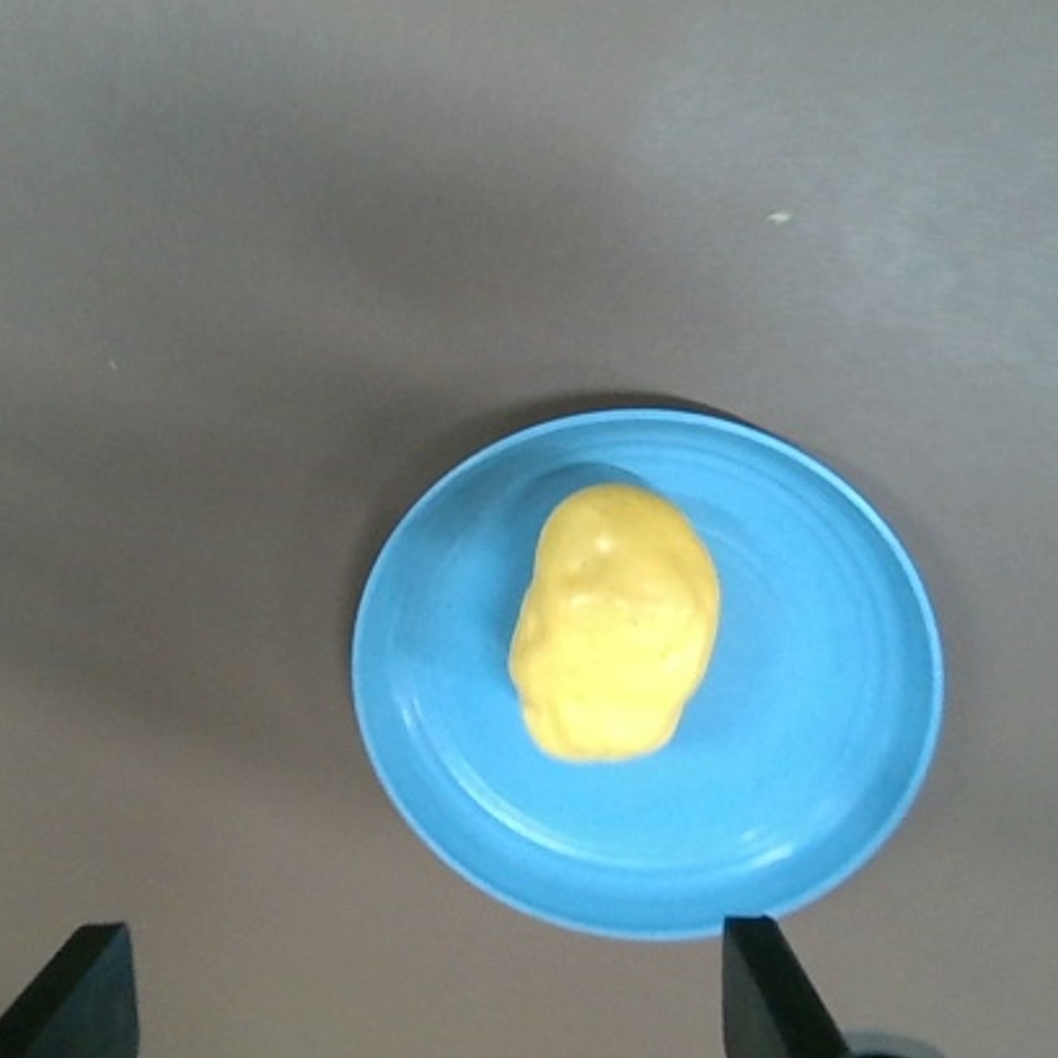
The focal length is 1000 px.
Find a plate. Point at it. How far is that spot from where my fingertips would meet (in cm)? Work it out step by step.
Where the fingertips would meet: at (429, 937), depth ~ 16.4 cm
Plate: at (790, 769), depth ~ 35.7 cm
Forward = object depth - fingertip depth = 35.7 - 16.4 = 19.3 cm
Right of the fingertips ~ 11.6 cm
Down from the fingertips ~ 1.0 cm
Straight-line distance = sqrt(forward**2 + right**2 + down**2) = sqrt(19.3**2 + 11.6**2 + 1.0**2) = 22.5 cm
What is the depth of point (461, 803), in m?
0.38
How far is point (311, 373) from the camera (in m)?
0.35
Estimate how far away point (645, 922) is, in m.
0.37
